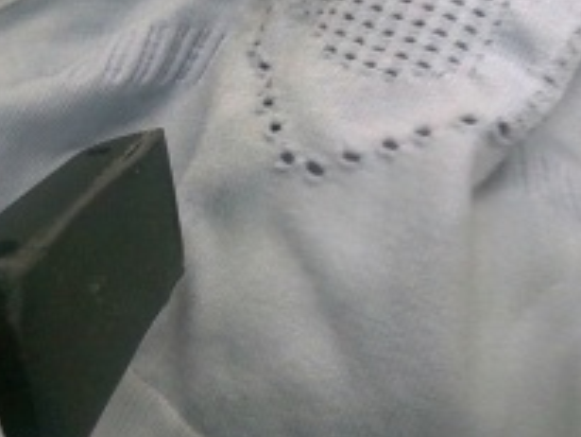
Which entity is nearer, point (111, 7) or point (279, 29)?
point (279, 29)

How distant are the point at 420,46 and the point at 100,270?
6.9cm

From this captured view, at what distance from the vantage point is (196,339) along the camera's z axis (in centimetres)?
10.3

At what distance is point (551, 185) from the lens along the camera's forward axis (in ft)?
0.354

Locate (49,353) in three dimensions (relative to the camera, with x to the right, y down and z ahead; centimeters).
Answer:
(-2.7, 1.5, 7.5)

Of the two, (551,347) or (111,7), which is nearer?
(551,347)

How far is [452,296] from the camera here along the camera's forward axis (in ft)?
0.343

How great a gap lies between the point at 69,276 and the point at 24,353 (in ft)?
0.034

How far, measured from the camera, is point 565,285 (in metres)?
0.112

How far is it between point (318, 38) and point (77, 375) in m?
0.076

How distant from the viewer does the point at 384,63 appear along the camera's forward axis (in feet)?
0.377

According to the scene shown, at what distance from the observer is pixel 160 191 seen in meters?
0.098

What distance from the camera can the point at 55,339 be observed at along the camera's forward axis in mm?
75

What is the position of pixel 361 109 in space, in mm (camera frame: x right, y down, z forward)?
(13, -20, 114)

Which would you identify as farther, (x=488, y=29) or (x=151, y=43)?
(x=151, y=43)

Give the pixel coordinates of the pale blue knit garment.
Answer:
(389, 307)

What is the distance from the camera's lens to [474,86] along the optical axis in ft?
0.359
